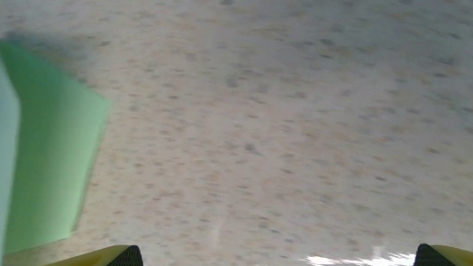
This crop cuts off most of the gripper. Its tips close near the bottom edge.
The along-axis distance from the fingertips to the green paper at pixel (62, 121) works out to 13cm.
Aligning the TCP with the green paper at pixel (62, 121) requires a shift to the left.
